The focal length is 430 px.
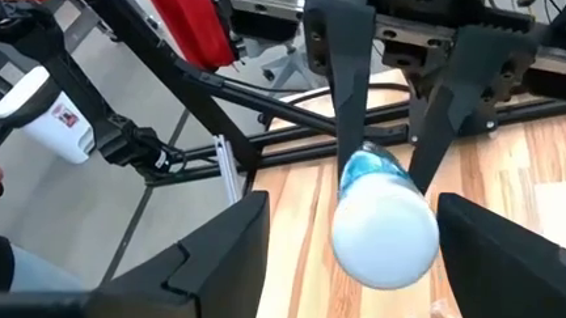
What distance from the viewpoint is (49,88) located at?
291.3cm

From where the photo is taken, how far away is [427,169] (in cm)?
15.6

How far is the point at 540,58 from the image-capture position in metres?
0.171

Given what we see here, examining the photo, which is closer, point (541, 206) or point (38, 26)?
point (541, 206)

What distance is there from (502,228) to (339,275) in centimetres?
52.1

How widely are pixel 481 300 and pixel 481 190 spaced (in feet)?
1.686

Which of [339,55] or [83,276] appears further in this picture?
[83,276]

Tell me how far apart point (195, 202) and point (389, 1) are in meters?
2.117

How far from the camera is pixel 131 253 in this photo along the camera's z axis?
222.0 cm

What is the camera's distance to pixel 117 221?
246.3 cm

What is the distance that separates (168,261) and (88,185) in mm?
3105

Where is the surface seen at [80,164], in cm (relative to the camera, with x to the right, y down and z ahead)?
(-145.3, 3.3, 318.2)

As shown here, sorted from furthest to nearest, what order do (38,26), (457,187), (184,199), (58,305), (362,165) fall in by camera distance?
(184,199) > (38,26) > (457,187) > (362,165) > (58,305)

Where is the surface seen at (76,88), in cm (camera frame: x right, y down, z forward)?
(-37.2, -12.9, 79.1)

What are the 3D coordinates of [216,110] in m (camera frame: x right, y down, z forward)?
(-0.106, -0.080, 0.701)

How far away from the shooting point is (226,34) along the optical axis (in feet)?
5.877

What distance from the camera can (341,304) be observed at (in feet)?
1.815

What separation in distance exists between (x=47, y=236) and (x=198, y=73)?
100.57 inches

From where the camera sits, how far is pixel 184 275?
2.63 inches

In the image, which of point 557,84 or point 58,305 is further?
point 557,84

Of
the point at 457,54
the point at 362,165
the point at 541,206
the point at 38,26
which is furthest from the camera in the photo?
the point at 38,26

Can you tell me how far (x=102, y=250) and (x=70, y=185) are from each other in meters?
0.915

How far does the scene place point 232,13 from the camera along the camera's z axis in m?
0.207
